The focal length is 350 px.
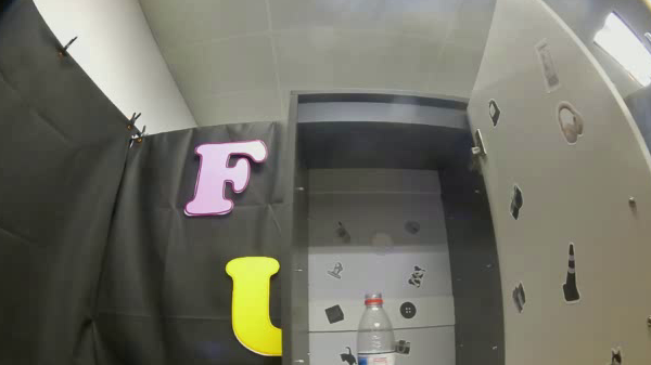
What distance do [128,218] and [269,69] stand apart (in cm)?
199.1

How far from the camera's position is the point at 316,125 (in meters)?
0.681

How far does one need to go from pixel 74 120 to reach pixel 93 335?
0.934 meters

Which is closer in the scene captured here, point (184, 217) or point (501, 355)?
point (501, 355)

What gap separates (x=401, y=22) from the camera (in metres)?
2.148

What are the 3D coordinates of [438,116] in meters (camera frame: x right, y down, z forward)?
(0.227, -0.164, 0.675)

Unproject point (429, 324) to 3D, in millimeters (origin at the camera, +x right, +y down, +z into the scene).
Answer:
(247, 368, 717)

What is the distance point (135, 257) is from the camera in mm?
1039

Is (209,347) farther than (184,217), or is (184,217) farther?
(184,217)

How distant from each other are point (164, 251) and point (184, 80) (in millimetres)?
2366

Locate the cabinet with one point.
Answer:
[297,307]

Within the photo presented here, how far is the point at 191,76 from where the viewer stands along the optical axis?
281.1cm

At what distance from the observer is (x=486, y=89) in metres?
0.583

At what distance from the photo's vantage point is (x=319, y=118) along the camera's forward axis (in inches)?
26.37

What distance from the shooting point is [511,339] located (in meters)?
0.429

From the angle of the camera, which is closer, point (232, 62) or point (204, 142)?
point (204, 142)

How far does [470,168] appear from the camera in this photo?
677 mm

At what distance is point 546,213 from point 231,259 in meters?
0.883
